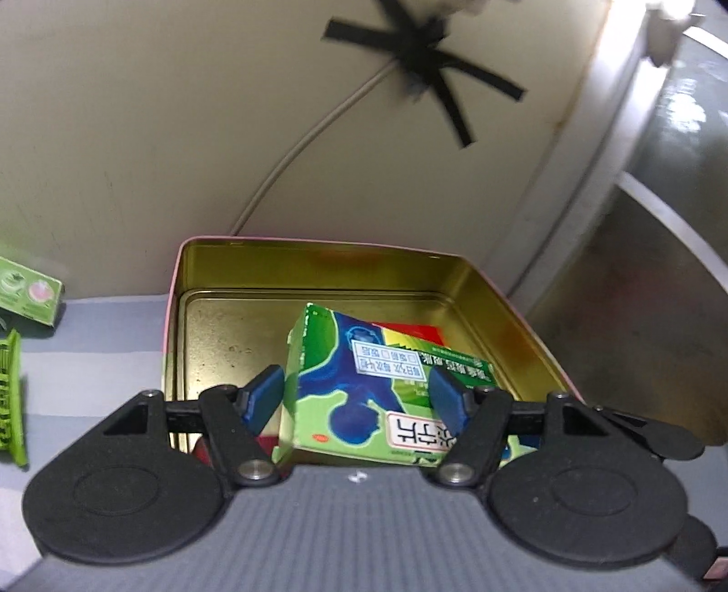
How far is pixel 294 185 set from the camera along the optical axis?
0.242 m

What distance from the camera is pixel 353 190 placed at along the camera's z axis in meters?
0.268

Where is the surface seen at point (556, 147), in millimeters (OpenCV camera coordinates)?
(235, -174, 318)

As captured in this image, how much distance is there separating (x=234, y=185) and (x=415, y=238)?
0.193m

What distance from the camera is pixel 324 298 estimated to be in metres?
0.300

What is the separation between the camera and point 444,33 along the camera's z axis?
0.625ft

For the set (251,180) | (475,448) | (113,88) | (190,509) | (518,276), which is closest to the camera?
(190,509)

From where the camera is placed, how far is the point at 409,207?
0.307 meters

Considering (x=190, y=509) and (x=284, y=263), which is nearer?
(x=190, y=509)

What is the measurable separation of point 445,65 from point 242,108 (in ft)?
0.528

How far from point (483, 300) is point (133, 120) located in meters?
0.333

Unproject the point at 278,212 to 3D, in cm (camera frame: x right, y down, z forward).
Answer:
(-6.5, -6.4, 25.2)

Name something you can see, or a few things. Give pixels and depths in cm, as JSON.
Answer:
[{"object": "tin", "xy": [497, 318], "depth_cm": 29.9}, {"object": "green box", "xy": [364, 391], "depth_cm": 12.7}]

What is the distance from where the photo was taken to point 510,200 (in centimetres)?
36.0

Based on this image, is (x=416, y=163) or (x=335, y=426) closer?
(x=335, y=426)

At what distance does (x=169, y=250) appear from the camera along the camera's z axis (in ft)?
0.743

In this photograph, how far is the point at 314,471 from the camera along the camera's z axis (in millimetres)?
60

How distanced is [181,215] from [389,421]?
7.96 inches
